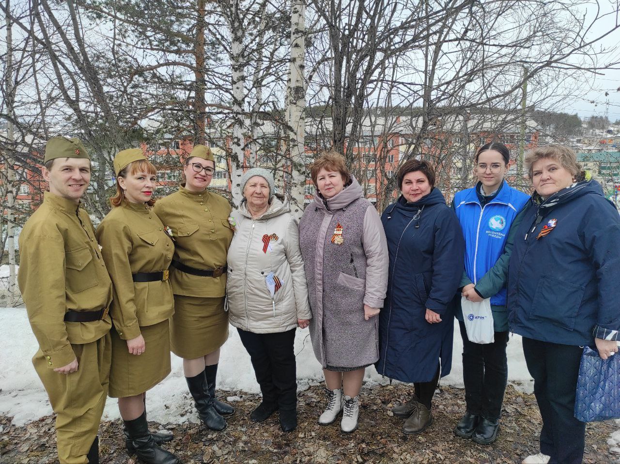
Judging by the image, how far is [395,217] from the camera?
2.61 m

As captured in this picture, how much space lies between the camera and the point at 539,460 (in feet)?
7.75

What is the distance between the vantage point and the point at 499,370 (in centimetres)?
254

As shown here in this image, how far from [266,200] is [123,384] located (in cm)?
160

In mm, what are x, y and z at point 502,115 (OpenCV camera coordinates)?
(3544, -2144, 6195)

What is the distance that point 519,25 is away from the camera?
13.1 feet

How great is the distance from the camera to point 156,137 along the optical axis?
17.3ft

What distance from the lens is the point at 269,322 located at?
261cm

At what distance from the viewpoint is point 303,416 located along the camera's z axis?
3.02m

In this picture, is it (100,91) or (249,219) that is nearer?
(249,219)

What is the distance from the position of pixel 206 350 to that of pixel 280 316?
2.35 feet

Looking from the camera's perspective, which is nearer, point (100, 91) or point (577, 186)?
point (577, 186)

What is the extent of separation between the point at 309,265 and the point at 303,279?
0.12m

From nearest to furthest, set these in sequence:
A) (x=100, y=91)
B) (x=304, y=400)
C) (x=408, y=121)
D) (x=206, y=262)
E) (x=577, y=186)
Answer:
1. (x=577, y=186)
2. (x=206, y=262)
3. (x=304, y=400)
4. (x=408, y=121)
5. (x=100, y=91)

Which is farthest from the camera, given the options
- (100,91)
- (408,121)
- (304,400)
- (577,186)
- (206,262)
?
(100,91)

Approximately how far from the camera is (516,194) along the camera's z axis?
242 cm

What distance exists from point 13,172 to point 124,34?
5064 mm

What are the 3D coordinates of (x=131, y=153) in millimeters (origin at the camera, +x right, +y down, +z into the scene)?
(-1216, -535, 2287)

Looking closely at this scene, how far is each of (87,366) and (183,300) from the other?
0.79 metres

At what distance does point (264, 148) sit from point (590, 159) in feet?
30.7

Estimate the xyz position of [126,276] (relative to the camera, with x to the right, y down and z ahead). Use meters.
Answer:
(-1.17, 0.28, 2.15)

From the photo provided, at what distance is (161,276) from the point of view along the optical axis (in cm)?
239

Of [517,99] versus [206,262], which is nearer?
[206,262]
